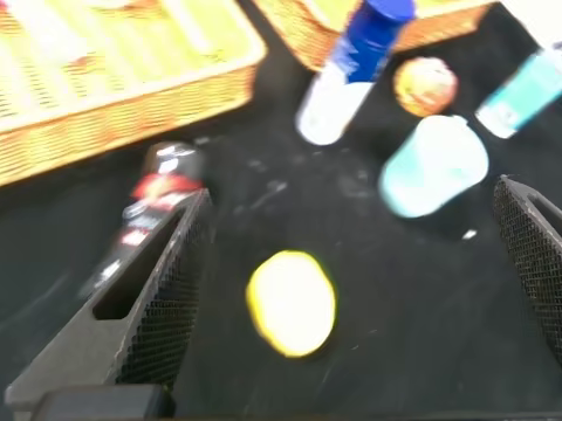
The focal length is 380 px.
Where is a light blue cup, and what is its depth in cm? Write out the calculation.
Pixel: (456, 165)
Endpoints: (382, 196), (476, 134)
Span in the image = √((476 - 382)² + (196 - 134)²) = 113 px
Physical span ≈ 11.5 cm
Distance from the camera = focal length · physical span / span in the image = 380 · 11.5 / 113 = 38.7 cm
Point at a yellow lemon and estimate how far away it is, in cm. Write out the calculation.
Pixel: (289, 288)
Endpoints: (265, 262), (319, 346)
Span in the image = √((319 - 265)² + (346 - 262)²) = 100 px
Physical span ≈ 7.6 cm
Distance from the camera = focal length · physical span / span in the image = 380 · 7.6 / 100 = 28.9 cm
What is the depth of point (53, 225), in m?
0.294
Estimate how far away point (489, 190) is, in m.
0.503
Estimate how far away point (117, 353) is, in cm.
7.1
